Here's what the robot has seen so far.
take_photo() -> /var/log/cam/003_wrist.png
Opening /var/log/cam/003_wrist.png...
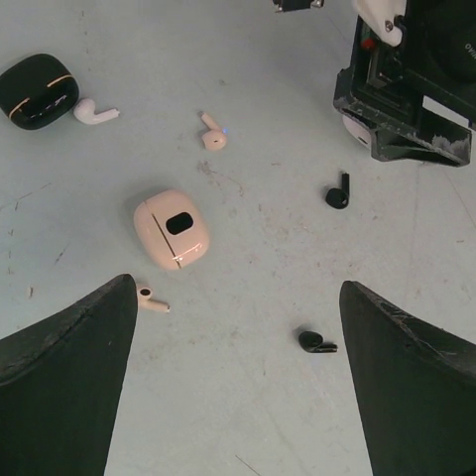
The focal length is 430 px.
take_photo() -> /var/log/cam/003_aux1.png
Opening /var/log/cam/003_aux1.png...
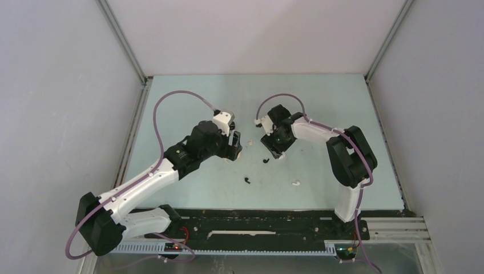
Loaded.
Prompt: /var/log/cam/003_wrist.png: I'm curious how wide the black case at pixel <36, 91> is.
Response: 2.1 in

